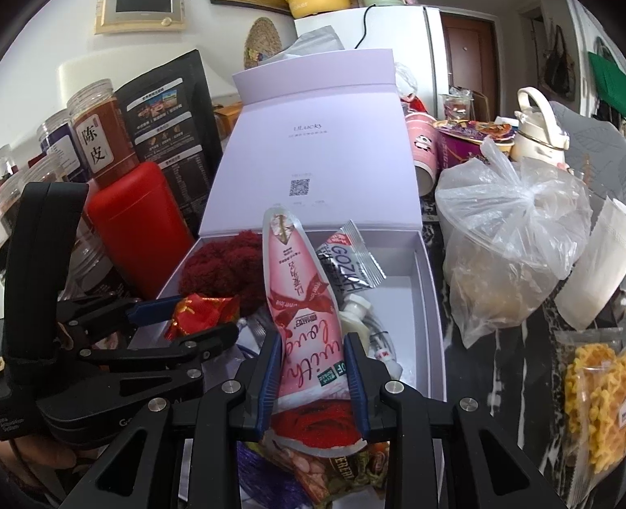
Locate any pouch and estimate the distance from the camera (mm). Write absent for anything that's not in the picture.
(x=301, y=303), 129 millimetres
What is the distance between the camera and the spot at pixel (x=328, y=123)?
261 millimetres.
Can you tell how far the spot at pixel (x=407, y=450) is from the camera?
45 millimetres.
